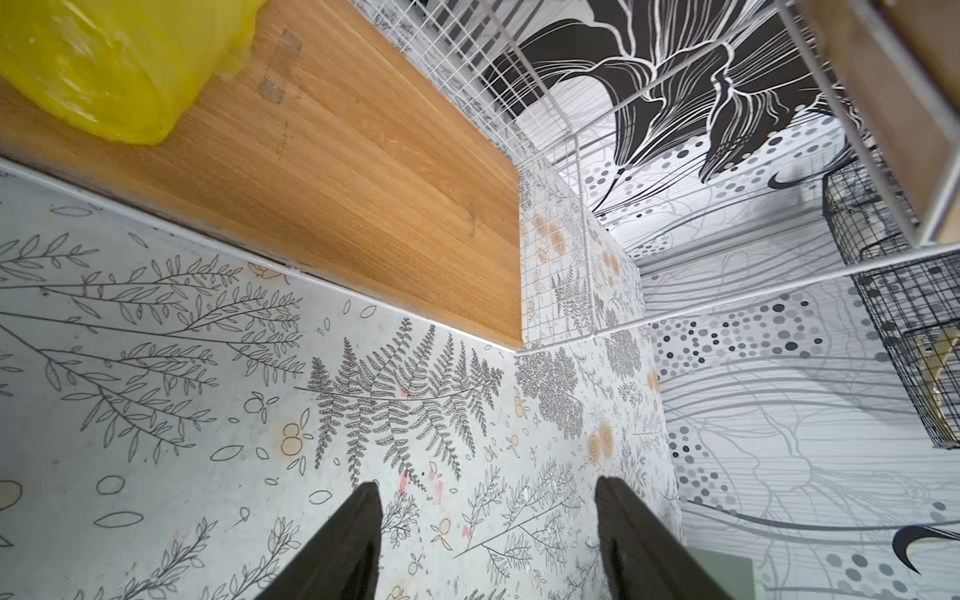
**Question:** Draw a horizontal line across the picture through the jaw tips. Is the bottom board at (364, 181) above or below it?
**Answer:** The bottom board at (364, 181) appears above the jaw tips in the picture.

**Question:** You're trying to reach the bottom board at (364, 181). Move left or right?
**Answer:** For the bottom board at (364, 181), it's left.

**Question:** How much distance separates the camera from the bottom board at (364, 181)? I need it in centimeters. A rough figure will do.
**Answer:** 21 centimeters or so.

